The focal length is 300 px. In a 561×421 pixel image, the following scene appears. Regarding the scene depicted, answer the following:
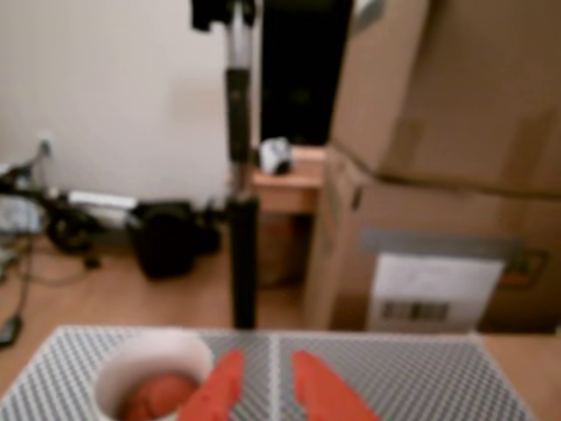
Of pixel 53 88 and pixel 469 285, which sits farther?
pixel 53 88

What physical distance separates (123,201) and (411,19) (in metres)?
1.08

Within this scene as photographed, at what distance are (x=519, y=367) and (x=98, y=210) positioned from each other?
4.323 ft

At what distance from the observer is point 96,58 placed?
102.9 centimetres

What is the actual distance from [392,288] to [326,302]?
5.16 inches

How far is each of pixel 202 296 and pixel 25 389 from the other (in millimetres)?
750

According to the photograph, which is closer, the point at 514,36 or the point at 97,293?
the point at 514,36

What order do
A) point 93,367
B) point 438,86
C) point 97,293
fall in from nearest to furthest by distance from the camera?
point 93,367, point 438,86, point 97,293

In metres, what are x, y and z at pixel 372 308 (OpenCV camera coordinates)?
(0.167, 0.167, 0.547)

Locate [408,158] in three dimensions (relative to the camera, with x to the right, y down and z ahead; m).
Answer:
(0.182, -0.080, 0.430)

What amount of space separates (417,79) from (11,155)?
1.47 metres

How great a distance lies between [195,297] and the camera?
1031 mm

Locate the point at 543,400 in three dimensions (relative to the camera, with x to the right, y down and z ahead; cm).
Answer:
(29.6, 20.8, 32.9)

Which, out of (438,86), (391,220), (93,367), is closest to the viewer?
(93,367)

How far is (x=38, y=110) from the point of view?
1.11 meters

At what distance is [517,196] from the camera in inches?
17.68

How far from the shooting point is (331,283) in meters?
0.56

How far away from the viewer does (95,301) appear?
3.248ft

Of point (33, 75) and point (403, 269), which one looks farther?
point (33, 75)

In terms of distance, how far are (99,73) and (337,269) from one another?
1065 mm

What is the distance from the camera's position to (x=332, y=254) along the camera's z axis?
0.58 metres

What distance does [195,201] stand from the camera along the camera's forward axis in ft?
4.13

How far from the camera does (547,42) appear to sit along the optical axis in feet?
1.21
